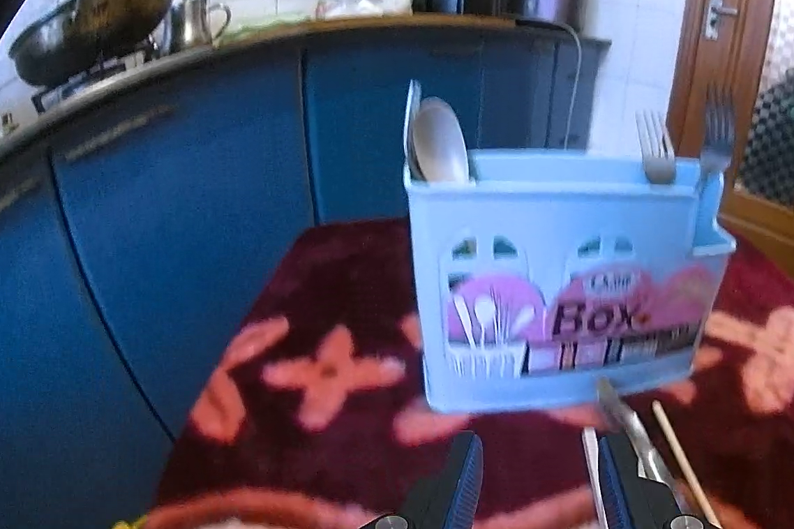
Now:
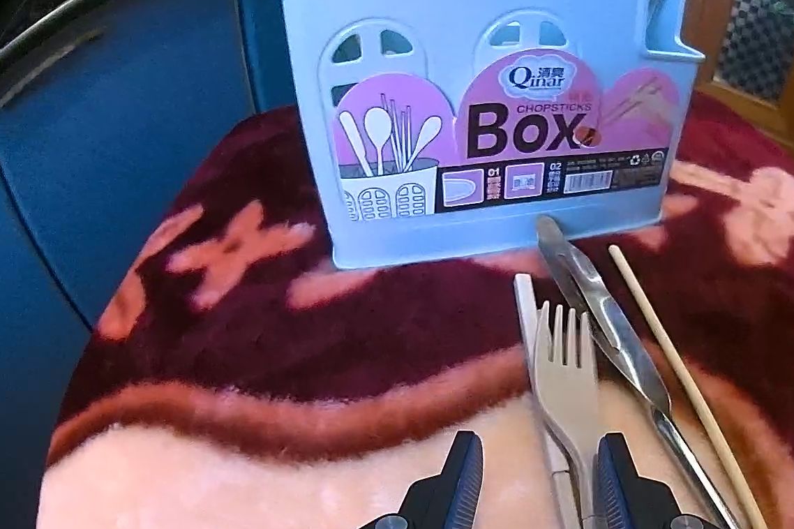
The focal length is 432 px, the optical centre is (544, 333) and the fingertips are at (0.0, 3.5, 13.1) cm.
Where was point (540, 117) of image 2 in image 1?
[609, 308]
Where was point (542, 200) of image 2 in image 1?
[603, 367]
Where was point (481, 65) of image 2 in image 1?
[570, 273]
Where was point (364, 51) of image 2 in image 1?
[479, 252]
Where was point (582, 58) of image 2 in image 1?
[645, 265]
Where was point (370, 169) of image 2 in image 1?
[474, 343]
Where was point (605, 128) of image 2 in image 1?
[657, 312]
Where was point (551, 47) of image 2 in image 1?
[623, 256]
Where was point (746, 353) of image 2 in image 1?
[753, 486]
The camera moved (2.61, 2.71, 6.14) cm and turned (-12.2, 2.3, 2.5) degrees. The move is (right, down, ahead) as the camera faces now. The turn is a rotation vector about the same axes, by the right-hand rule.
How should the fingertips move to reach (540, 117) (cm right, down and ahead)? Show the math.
Same point in image 1: (609, 308)
Lens distortion: too large to triangulate
Depth by eye: about 16.7 cm
Right of the camera: about -0.2 cm
Down from the camera: about -9.1 cm
Offset = (right, down, depth) - fingertips = (-0.2, -9.1, 16.7) - (0.0, 3.5, 13.1) = (-0.2, -12.6, 3.6) cm
Between the fingers? no
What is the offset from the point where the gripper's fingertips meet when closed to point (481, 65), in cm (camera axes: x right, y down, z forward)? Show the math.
Same point in image 1: (570, 273)
Lens distortion: too large to triangulate
Depth by eye: about 14.3 cm
Right of the camera: about -2.4 cm
Down from the camera: about -10.3 cm
Offset = (right, down, depth) - fingertips = (-2.4, -10.3, 14.3) - (0.0, 3.5, 13.1) = (-2.4, -13.8, 1.2) cm
Between the fingers? no
